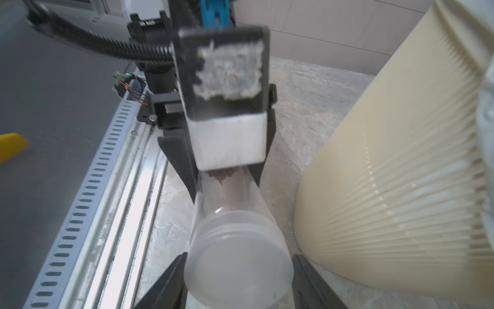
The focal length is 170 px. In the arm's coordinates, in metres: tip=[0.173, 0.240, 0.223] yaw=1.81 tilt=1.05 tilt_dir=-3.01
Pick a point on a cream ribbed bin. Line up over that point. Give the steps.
Cream ribbed bin: pixel (391, 195)
Where the gripper would land: (240, 262)
Offset right in the image ≈ 0.125 m
Offset up in the image ≈ 0.049 m
Image right, in the arm's axes = (cos(yaw), sin(yaw)) = (cos(1.81), sin(1.81)) = (-0.237, 0.972)
Image up, in the arm's axes = (-sin(yaw), cos(yaw)) = (-0.972, -0.237)
Move = offset right × image right + offset up × image up = 0.125 × (-0.237, 0.972) + 0.049 × (-0.972, -0.237) = (-0.077, 0.110) m
Goal = tip + move = (0.173, 0.240) + (-0.077, 0.110) = (0.096, 0.350) m
Distance to move = √((-0.077)² + 0.110²) = 0.134 m
Lined up before moving (within 0.02 m)? 0.134 ≥ 0.02, so no
